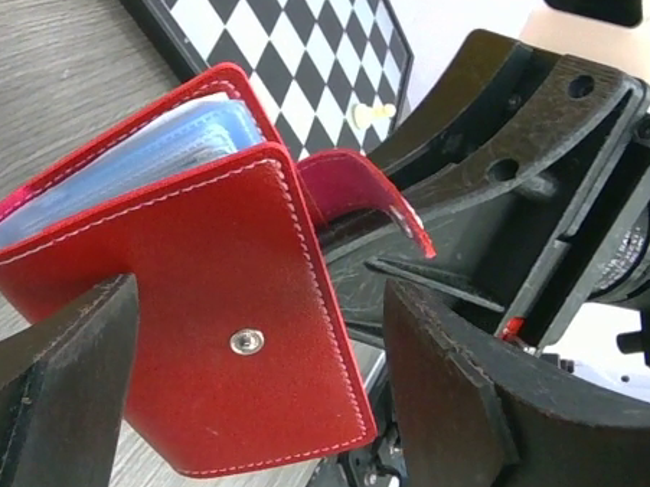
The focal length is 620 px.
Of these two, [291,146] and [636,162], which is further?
[291,146]

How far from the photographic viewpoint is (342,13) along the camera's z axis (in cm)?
53.1

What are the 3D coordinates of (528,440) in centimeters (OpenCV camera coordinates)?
(2.1, 2.1, 6.9)

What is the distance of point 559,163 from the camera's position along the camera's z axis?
18.9cm

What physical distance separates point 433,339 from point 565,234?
0.107 m

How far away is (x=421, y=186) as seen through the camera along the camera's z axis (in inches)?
7.28

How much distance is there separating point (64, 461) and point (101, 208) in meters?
0.054

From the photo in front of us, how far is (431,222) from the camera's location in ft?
0.602

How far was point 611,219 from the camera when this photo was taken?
0.194 metres

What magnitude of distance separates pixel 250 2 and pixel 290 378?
31.4 centimetres

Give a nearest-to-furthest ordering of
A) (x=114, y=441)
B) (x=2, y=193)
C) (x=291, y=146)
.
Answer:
(x=114, y=441), (x=2, y=193), (x=291, y=146)

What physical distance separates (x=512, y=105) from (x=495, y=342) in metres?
0.128

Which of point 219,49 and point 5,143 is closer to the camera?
point 5,143

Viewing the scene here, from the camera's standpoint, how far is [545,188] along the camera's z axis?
187mm

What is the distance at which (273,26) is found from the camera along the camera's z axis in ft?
1.409

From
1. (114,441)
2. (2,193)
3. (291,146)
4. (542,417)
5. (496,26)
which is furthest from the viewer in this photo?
(496,26)

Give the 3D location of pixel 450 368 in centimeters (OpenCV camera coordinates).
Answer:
(1.8, 1.8, 9.5)

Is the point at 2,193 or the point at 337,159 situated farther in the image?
the point at 2,193

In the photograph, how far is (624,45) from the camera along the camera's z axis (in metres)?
0.209

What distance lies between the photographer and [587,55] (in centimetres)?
22.1

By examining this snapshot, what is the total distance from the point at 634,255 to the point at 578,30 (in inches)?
3.15

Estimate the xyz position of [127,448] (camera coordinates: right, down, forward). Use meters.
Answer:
(-0.099, 0.102, 0.308)

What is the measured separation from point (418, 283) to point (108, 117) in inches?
8.00
